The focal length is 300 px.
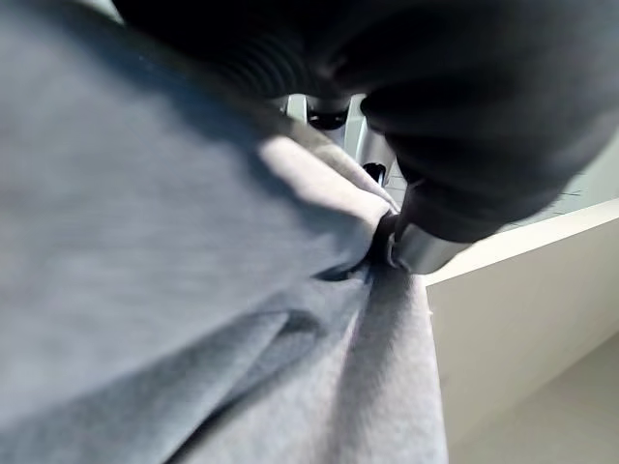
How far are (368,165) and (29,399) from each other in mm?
135

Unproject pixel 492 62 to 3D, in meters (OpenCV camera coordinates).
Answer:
(0.029, -0.031, 0.050)

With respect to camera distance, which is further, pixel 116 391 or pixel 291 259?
pixel 291 259

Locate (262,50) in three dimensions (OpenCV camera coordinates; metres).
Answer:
(-0.011, -0.040, 0.061)

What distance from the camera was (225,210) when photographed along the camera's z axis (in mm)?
77

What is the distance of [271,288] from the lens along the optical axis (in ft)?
0.27

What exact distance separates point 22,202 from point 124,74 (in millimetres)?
30

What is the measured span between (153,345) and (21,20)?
0.06 meters

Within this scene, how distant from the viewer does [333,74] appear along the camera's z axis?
2.51 inches

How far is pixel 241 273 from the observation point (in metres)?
0.08

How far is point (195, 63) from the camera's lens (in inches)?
2.51

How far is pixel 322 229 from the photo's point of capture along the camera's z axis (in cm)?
9.3

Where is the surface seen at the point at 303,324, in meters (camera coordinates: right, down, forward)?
(-0.004, 0.022, 0.087)

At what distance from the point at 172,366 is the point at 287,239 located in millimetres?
42

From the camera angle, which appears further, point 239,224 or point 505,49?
point 239,224

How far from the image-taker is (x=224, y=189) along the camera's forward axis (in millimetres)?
74

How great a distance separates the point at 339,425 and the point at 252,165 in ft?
0.23

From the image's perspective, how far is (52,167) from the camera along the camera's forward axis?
54 mm

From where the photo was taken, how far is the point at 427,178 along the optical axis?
0.08 metres
